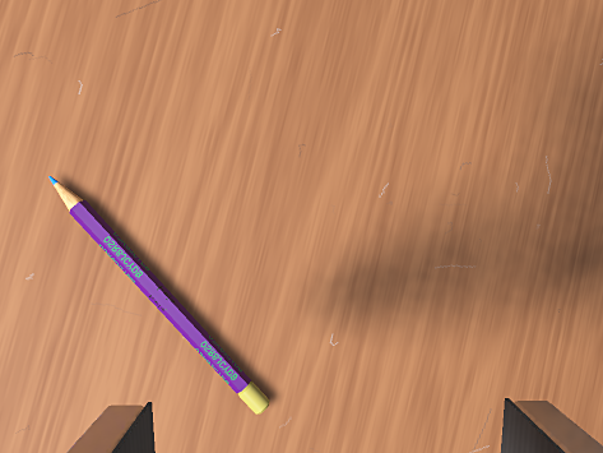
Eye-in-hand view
1. How far does the arm still need to advance before the fingertips are even with the pencil?
Estimated 87 millimeters.
2. How far is it, along the gripper's heading, from the fingertips to the surface at 559,55?
Roughly 150 millimeters ahead of the tips.
3. Tell me whether the jaws would still fall short of the surface at 476,354 once pushed 80 millimeters along their axis.
Yes.
4. Estimate the sideways and vertical offset of the pencil from the gripper's line of sight.
Move 63 millimeters to the left and 14 millimeters up to align with the pencil.
5. For alignment with the surface at 476,354, is a rightward move of the end effector required?
Yes.
6. Tell me whether the surface at 559,55 is above or below the gripper axis in the wrist view, and how far.
Approximately 124 millimeters up.
